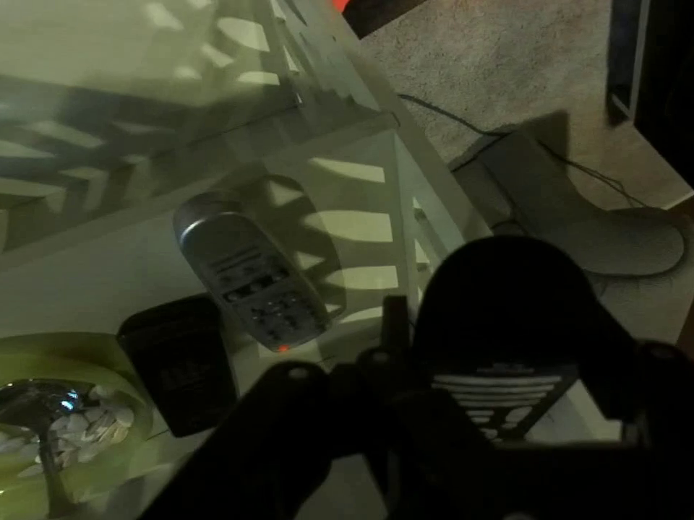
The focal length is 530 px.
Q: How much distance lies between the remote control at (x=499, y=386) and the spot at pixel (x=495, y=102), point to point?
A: Roughly 1431 mm
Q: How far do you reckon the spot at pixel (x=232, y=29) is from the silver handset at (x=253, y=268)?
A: Roughly 357 mm
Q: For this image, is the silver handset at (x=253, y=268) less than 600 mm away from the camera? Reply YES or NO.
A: YES
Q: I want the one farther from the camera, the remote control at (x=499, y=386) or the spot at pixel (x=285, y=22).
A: The spot at pixel (x=285, y=22)
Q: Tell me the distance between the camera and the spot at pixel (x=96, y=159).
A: Roughly 592 mm
